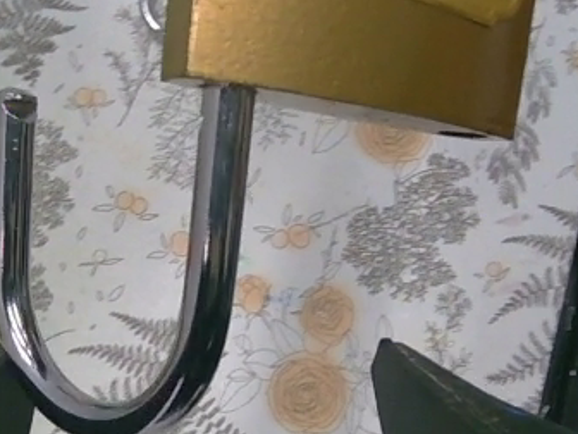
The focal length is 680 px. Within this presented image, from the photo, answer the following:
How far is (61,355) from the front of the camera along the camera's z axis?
320mm

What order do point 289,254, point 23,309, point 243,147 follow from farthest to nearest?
point 289,254
point 23,309
point 243,147

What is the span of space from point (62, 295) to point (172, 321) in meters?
0.057

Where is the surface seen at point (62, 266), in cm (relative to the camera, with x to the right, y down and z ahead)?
(-11.4, 2.5, 33.1)

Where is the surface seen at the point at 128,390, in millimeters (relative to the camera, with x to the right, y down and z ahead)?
(-79, 85, 321)

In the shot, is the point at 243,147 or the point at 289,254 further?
the point at 289,254

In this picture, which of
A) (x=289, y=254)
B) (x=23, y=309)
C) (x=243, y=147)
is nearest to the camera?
(x=243, y=147)

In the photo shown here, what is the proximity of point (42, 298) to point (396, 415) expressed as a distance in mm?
242

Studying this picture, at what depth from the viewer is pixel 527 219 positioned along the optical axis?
369 millimetres

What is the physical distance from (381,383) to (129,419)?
0.191 ft

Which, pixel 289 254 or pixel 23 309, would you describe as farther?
pixel 289 254

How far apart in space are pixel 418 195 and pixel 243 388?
135 mm

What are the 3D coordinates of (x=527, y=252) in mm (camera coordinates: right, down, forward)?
(122, 19, 364)

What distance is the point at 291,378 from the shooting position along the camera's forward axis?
0.333 meters

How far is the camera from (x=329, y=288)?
13.63 inches

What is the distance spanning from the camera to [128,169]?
34.7 centimetres

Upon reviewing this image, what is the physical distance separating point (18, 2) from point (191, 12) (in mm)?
315

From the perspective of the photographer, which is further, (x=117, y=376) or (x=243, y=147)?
(x=117, y=376)

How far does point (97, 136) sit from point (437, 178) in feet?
0.590

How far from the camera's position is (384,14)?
0.101 m

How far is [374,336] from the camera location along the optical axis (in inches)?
13.52

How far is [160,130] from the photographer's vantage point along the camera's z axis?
1.161 feet

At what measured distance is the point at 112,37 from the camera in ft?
1.189
